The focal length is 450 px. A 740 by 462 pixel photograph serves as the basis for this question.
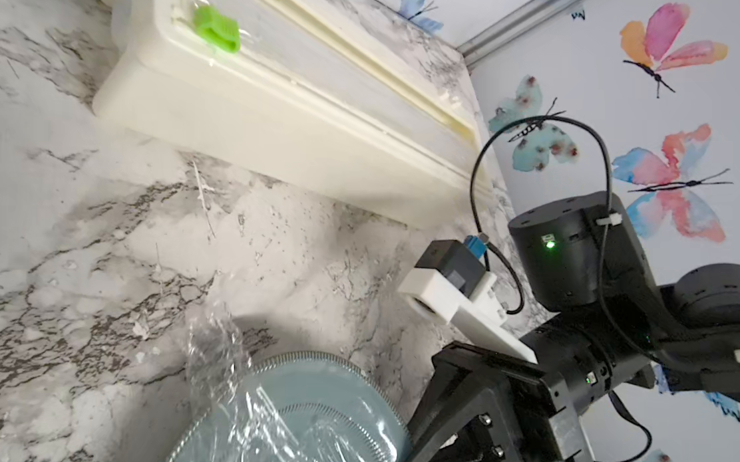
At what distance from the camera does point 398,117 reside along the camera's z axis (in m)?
0.330

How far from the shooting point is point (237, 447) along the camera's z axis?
0.217m

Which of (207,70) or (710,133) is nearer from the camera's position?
(207,70)

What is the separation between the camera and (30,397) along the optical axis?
0.157 metres

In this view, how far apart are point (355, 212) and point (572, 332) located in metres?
0.174

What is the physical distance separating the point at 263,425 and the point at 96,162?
0.157 meters

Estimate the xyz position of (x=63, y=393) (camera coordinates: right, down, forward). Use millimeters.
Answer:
(-130, 66, 168)

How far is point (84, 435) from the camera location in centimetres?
17.1

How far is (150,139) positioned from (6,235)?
0.095 meters

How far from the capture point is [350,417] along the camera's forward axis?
276mm

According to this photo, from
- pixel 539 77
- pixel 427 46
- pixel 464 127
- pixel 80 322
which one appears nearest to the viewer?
pixel 80 322

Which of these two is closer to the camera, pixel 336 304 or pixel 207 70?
pixel 207 70

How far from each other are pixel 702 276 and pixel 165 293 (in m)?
0.335

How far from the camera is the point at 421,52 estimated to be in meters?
0.640

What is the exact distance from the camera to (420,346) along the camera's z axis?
1.374ft

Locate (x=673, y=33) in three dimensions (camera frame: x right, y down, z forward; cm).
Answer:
(40.2, -25.5, 72.4)

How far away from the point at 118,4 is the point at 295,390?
0.217m

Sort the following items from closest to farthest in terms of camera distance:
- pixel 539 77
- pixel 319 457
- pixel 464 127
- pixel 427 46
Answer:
pixel 319 457 < pixel 464 127 < pixel 427 46 < pixel 539 77

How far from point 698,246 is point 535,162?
0.760ft

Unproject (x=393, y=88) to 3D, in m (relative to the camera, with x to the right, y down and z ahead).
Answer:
(0.015, -0.099, 0.346)

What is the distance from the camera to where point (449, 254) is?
288mm

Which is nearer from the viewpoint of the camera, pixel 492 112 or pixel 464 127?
pixel 464 127

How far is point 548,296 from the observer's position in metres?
0.334
